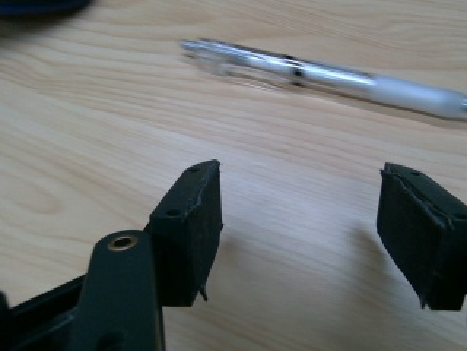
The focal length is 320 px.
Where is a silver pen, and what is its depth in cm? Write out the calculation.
Pixel: (232, 60)
Edges: (338, 92), (342, 67)
Size in pixels = sqrt((342 - 338)^2 + (92 - 67)^2) = 25 px
Real size: about 1.1 cm
Depth = focal length * real size / size in pixels = 320 * 1.1 / 25 = 14.1 cm
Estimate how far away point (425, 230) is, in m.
0.072
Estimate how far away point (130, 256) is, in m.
0.060
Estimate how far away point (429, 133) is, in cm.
13.6
